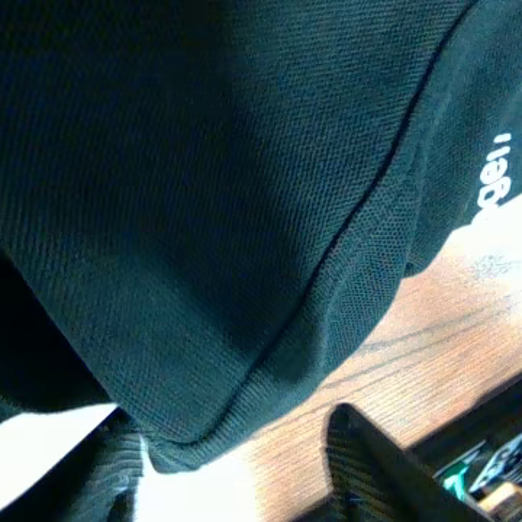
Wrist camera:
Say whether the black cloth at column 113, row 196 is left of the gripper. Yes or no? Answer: Yes
